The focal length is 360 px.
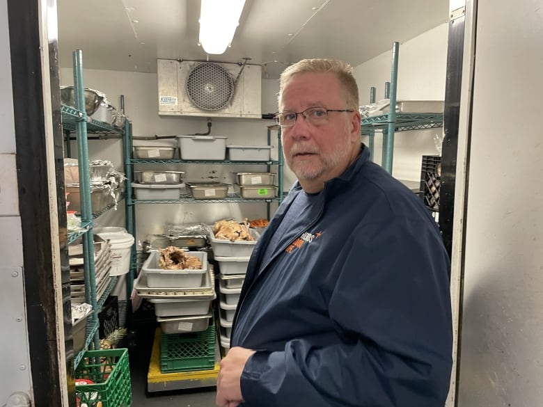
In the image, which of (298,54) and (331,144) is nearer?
(331,144)

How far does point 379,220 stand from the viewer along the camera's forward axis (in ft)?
2.41

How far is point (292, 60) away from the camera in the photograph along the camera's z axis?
2.84 meters

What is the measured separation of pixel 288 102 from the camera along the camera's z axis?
1010 mm

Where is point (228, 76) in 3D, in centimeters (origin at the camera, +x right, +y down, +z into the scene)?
(-33, -99, 278)

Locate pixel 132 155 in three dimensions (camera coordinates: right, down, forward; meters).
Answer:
(-1.22, -0.42, 3.15)

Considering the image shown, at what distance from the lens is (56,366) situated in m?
0.77

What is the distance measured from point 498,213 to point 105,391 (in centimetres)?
170

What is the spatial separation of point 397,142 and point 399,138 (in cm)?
3

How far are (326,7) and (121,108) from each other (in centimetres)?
215

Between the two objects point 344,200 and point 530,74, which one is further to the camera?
point 344,200

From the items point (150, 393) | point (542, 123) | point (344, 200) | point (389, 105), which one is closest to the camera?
point (542, 123)

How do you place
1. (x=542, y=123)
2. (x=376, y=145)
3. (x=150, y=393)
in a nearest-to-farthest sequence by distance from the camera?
(x=542, y=123) < (x=150, y=393) < (x=376, y=145)

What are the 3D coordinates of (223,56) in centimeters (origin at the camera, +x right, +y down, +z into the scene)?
(-36, -110, 267)

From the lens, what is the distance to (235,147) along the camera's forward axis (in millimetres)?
3027

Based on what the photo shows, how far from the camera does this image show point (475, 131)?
821mm

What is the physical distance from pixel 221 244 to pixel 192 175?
1020 millimetres

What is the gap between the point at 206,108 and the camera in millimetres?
2781

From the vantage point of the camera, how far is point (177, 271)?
2.34m

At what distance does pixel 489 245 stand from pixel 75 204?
1887mm

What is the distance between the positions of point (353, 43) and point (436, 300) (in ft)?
7.13

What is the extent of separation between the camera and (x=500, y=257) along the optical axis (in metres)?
0.75

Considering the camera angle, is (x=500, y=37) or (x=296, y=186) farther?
(x=296, y=186)
